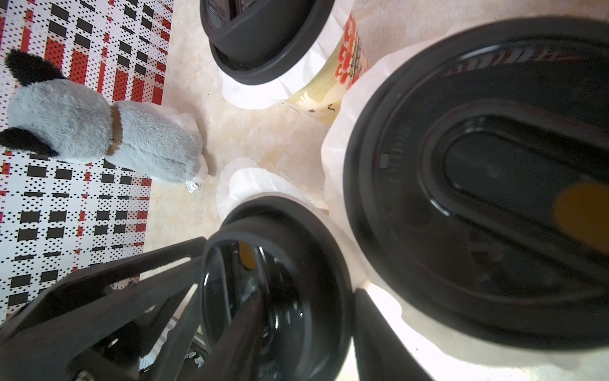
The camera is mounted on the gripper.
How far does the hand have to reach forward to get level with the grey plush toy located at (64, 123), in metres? 0.219 m
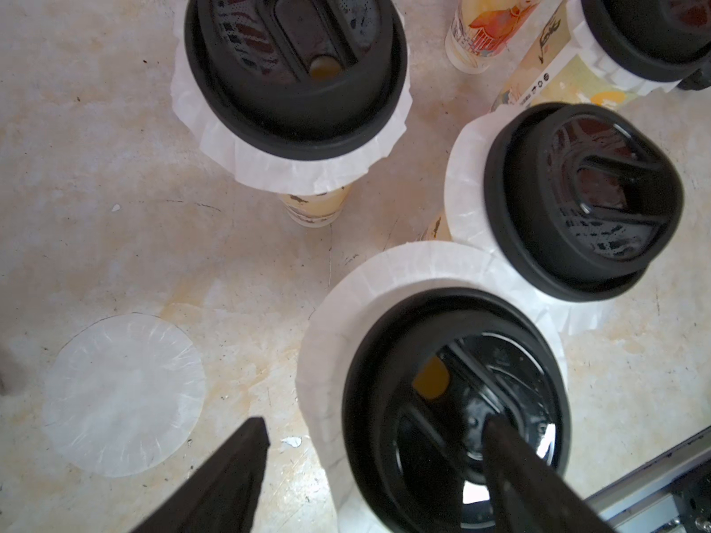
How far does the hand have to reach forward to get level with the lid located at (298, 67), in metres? 0.064 m
